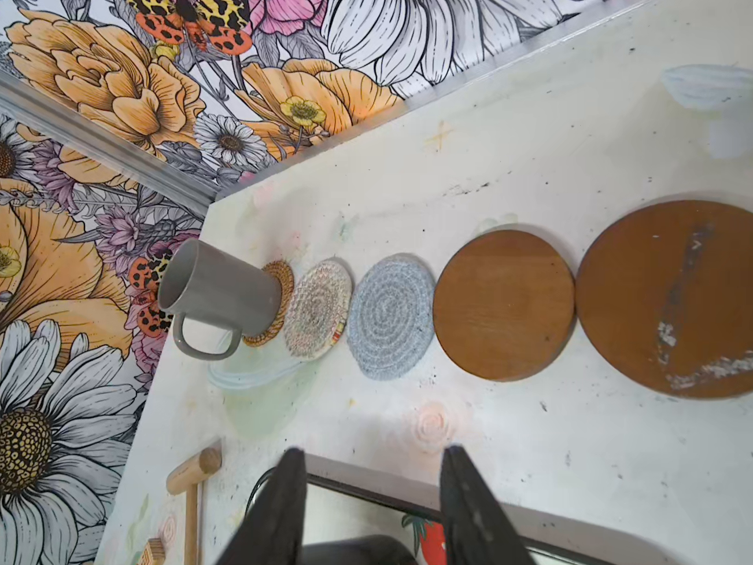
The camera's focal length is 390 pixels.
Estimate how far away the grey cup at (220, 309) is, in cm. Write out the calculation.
Actual span ≈ 12.9 cm
Opposite edges: (160, 282), (264, 330)
Span in the image = √((264 - 160)² + (330 - 282)²) = 115 px
Distance from the camera = focal length · actual span / span in the image = 390 · 12.9 / 115 = 43.7 cm
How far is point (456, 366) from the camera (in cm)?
30.9
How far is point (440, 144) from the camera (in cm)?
41.3
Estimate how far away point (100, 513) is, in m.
0.614
